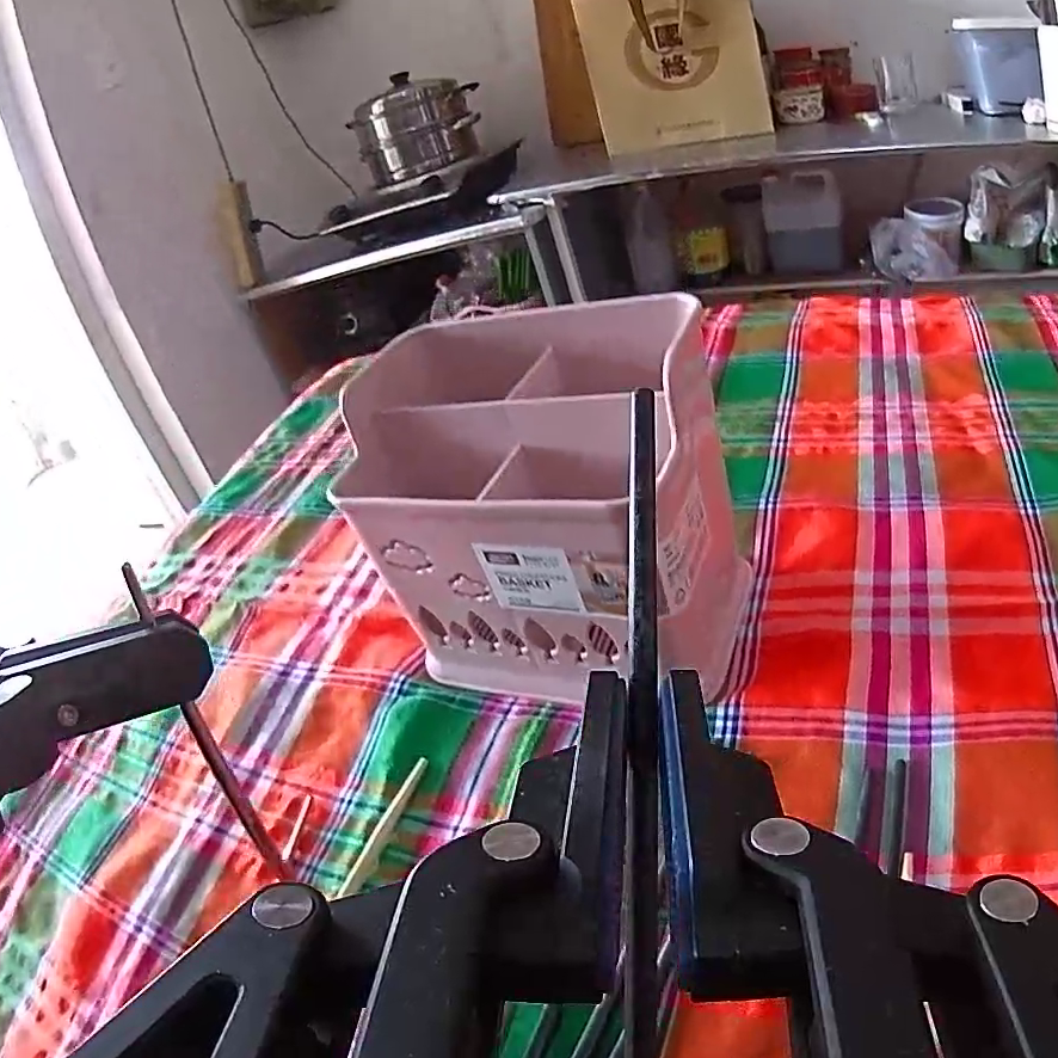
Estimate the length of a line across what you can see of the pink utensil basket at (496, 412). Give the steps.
Physical span ~ 17.0 cm
Edge pixels: (515, 313), (561, 700)
Apparent span = sqrt((561 - 515)**2 + (700 - 313)**2) = 390 px
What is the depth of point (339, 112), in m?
1.528
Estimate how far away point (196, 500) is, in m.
1.382
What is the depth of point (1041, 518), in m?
0.325
